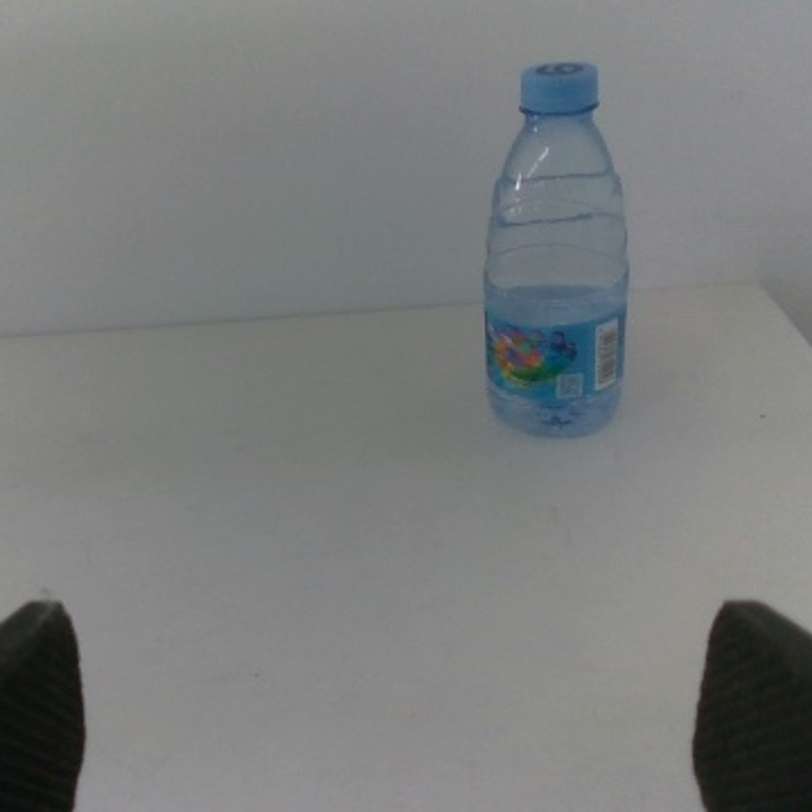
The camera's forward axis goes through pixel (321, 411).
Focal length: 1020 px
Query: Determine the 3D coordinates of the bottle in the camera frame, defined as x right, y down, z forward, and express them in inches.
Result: 4.1, -2.4, 17.8
